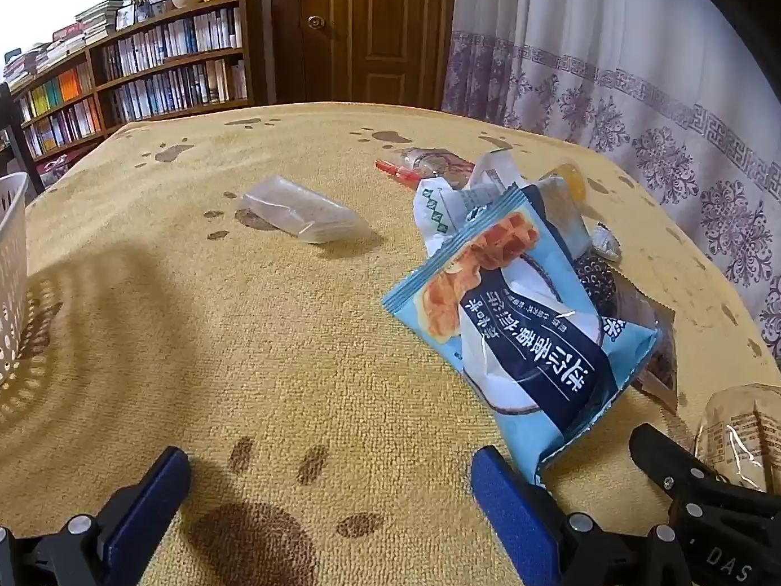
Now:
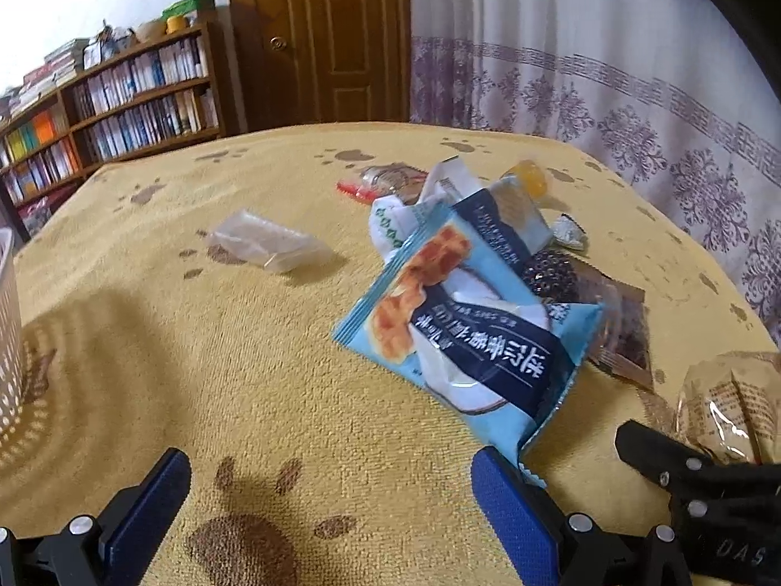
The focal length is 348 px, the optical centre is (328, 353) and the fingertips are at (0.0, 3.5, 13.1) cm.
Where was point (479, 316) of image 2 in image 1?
[531, 312]
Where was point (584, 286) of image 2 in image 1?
[621, 298]
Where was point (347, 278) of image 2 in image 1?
[384, 258]
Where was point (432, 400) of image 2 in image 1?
[471, 395]
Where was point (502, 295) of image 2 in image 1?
[559, 296]
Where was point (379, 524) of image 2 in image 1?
[408, 525]
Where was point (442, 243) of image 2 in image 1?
[509, 229]
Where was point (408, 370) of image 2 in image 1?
[450, 351]
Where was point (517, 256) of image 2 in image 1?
[569, 257]
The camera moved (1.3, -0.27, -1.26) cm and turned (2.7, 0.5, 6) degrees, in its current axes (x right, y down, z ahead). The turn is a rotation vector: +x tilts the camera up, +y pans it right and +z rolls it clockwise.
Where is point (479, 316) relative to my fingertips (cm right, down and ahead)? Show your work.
Match in image 1: (531, 312)
Lens distortion: too large to triangulate
Estimated depth ≈ 11.5 cm
Right of the camera ≈ 5.3 cm
Down from the camera ≈ -1.3 cm
Offset = (right, down, depth) − fingertips = (5.3, -1.3, 11.5) − (0.0, 3.5, 13.1) = (5.3, -4.8, -1.6) cm
Would closing now pinch that exact spot? no
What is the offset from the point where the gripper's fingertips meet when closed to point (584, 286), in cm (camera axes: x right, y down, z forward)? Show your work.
Match in image 1: (621, 298)
Lens distortion: too large to triangulate
Estimated depth ≈ 15.8 cm
Right of the camera ≈ 14.8 cm
Down from the camera ≈ -3.8 cm
Offset = (right, down, depth) − fingertips = (14.8, -3.8, 15.8) − (0.0, 3.5, 13.1) = (14.8, -7.3, 2.7) cm
Would closing now pinch that exact spot? no
